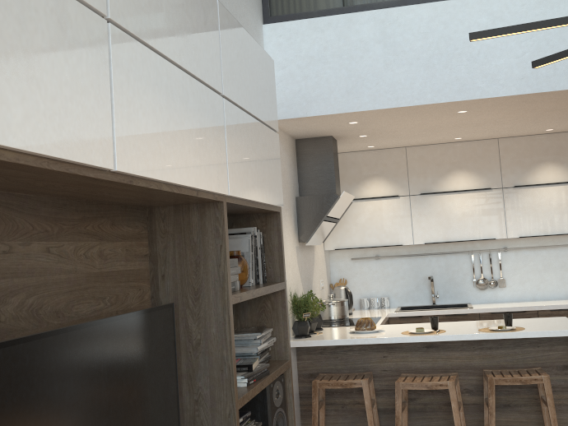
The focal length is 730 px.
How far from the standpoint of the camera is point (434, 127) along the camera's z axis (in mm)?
5975

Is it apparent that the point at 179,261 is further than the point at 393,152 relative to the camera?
No

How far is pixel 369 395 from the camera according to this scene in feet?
15.7

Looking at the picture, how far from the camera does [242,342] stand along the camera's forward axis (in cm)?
345

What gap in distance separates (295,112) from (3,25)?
12.5 ft

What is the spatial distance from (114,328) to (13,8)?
3.53 feet

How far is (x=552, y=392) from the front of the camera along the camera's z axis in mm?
4906

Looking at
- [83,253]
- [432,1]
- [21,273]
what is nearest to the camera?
[21,273]

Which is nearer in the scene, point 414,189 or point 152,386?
point 152,386

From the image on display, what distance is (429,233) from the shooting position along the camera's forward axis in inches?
273

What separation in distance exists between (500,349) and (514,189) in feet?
7.35

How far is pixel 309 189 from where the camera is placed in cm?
606

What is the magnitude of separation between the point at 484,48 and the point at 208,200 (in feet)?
9.61

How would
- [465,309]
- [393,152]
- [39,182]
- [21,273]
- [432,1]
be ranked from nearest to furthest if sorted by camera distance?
[39,182], [21,273], [432,1], [465,309], [393,152]

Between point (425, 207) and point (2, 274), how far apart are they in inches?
215

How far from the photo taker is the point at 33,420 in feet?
5.71

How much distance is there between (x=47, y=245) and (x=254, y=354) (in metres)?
1.54

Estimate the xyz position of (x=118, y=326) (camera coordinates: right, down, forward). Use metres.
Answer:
(-0.50, 0.34, 2.22)

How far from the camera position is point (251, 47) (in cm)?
333

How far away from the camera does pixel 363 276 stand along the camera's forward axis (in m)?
7.37

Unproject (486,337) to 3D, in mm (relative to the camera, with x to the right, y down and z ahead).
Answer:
(1325, 813, 4793)

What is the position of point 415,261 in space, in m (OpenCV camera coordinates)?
(1.30, 0.48, 7.27)

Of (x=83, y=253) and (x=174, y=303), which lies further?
(x=174, y=303)
